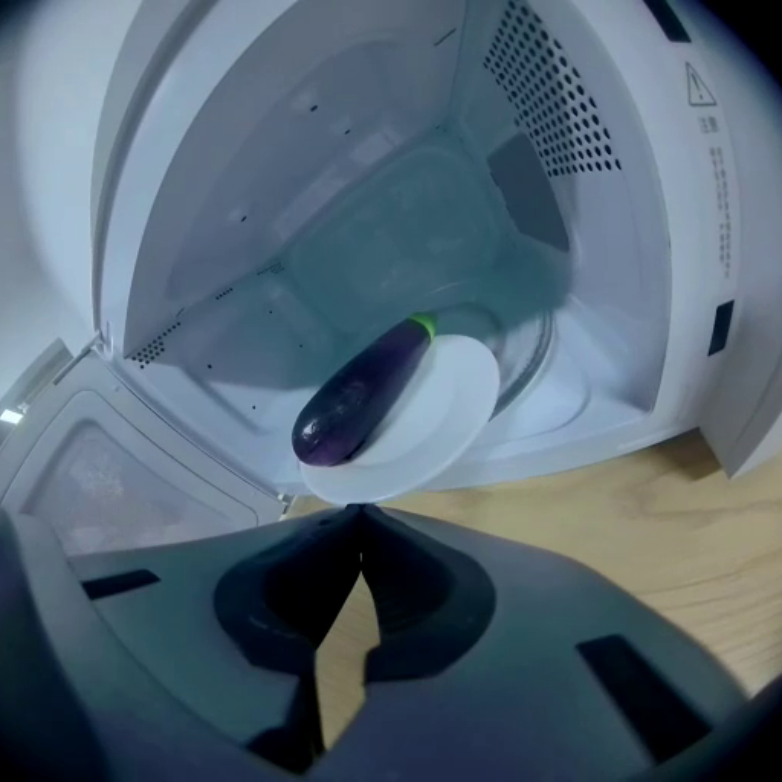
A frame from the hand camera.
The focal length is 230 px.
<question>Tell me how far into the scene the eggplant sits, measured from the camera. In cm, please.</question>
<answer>13.7 centimeters.</answer>
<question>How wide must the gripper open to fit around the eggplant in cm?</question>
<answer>4.0 centimeters.</answer>
